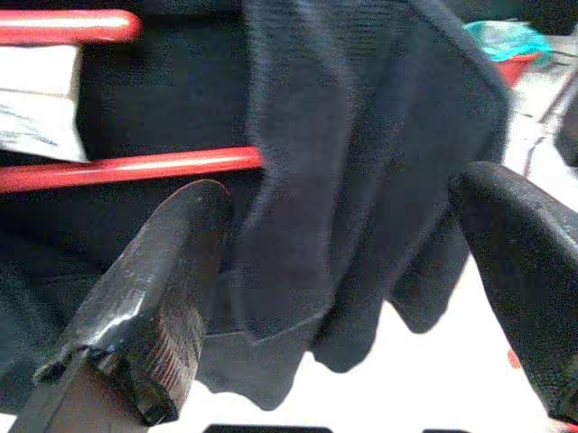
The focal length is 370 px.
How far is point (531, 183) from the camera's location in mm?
79

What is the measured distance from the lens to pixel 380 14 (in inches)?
3.68

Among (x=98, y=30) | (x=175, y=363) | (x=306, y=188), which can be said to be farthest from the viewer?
(x=306, y=188)

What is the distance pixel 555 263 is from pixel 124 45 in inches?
4.42

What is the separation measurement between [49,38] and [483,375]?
3.137ft

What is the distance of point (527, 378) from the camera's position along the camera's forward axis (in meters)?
0.07

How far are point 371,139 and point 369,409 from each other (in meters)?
0.79

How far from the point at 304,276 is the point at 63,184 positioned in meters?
0.09

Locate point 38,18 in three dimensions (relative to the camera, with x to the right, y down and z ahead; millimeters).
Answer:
(-61, -47, 87)

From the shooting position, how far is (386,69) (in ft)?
0.35

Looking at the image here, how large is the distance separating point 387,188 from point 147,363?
0.11 meters

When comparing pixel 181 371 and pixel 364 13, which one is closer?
pixel 181 371

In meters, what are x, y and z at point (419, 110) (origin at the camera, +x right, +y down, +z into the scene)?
(0.042, -0.034, 0.119)

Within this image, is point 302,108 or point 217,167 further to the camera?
point 217,167

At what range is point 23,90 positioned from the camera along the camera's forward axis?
9.3cm

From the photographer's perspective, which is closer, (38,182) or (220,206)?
(220,206)

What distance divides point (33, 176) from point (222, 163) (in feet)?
0.19

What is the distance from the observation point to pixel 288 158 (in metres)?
0.10

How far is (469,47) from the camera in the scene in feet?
0.34

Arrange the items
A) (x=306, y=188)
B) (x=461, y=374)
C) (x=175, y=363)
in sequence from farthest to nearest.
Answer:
(x=461, y=374), (x=306, y=188), (x=175, y=363)

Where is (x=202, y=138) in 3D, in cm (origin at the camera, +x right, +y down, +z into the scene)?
(-3.0, -2.5, 12.2)

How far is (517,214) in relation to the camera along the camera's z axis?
7.4 cm

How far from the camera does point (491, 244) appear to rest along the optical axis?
0.270 ft
